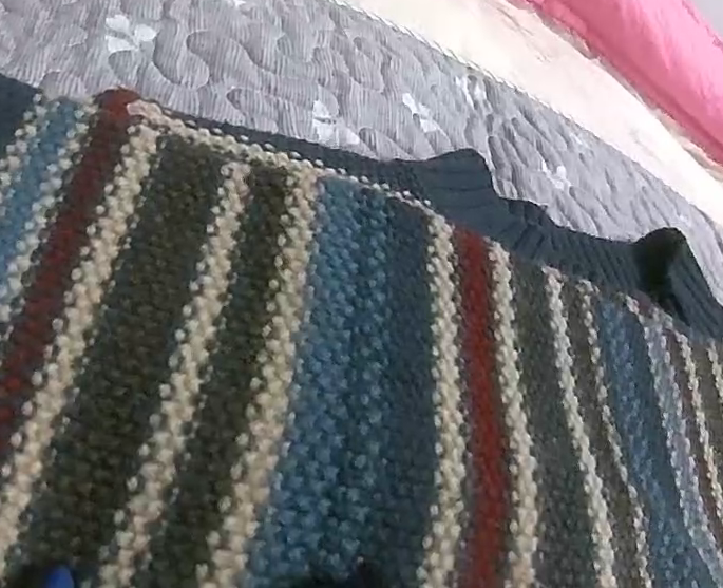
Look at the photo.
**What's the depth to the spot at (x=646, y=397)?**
8.0 inches

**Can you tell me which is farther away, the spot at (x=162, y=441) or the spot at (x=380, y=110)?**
The spot at (x=380, y=110)

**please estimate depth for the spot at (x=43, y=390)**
4.3 inches

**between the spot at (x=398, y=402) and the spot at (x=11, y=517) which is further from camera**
The spot at (x=398, y=402)

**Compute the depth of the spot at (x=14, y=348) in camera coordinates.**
4.4 inches

